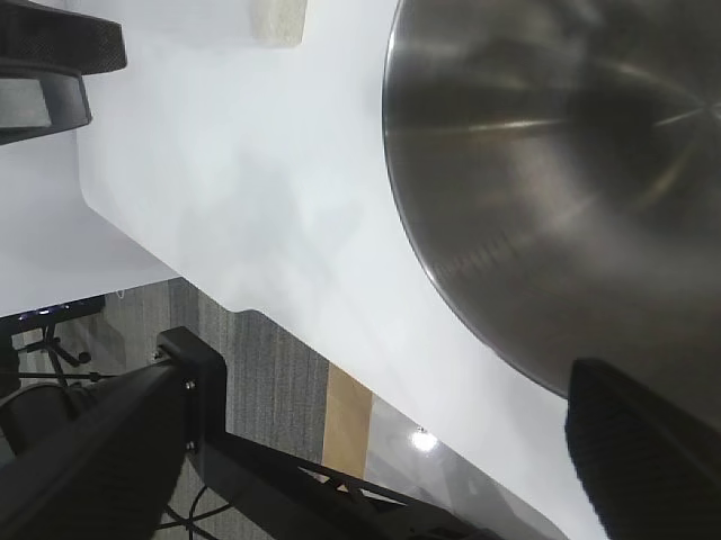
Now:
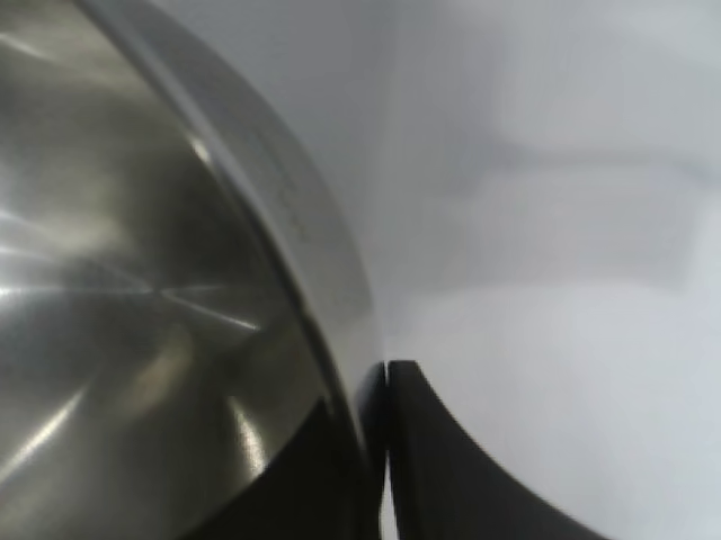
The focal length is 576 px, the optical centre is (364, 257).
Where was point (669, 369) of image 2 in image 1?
out of view
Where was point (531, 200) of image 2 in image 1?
out of view
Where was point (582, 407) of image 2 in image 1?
out of view
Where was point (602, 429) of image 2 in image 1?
out of view
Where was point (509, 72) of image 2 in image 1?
out of view
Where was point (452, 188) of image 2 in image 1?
out of view
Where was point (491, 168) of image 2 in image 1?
out of view
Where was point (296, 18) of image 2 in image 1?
out of view
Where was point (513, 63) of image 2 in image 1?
out of view
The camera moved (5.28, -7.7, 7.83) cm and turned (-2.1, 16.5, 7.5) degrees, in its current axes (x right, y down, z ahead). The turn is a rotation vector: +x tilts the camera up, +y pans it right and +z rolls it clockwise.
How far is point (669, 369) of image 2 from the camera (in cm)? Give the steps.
In image 1: out of view, so can't triangulate
Depth ≈ 17.3 cm
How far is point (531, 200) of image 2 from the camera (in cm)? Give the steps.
In image 1: out of view, so can't triangulate
Depth ≈ 17.8 cm
